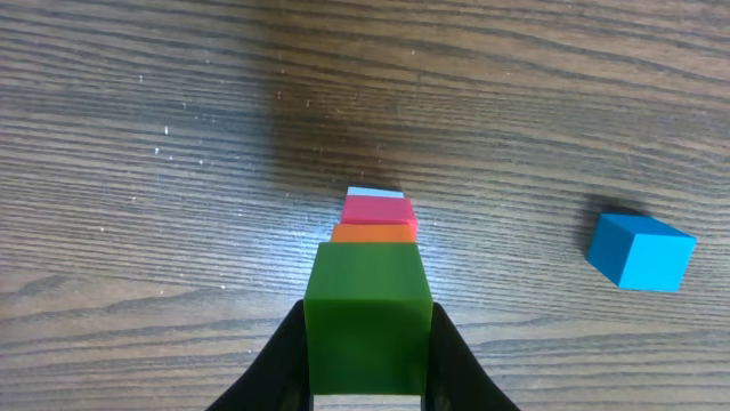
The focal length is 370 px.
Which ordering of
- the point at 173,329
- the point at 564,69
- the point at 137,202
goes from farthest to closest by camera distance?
the point at 173,329, the point at 137,202, the point at 564,69

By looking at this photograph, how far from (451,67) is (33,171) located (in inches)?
7.83

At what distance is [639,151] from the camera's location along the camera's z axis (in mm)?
168

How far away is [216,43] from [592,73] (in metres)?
0.161

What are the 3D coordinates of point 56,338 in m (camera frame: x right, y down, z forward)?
(-0.172, 0.071, 0.205)

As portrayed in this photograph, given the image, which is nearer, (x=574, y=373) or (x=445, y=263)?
(x=445, y=263)

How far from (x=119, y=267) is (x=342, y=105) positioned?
0.142 m

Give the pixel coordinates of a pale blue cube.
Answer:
[374, 191]

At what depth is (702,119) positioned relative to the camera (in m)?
0.164

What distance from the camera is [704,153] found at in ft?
0.552

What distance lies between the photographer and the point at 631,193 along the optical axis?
0.175 metres

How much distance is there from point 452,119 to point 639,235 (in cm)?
9.2

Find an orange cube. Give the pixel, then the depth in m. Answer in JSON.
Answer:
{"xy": [374, 233], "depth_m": 0.118}

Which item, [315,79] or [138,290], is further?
[138,290]

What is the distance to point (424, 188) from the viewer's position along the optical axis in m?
0.175

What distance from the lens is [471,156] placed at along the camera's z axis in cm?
17.0

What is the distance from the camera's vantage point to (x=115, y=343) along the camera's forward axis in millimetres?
206

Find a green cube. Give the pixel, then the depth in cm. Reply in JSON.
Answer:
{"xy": [367, 308], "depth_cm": 8.2}

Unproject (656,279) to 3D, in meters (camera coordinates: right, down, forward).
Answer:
(0.126, 0.030, 0.160)

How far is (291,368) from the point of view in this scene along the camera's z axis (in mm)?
76
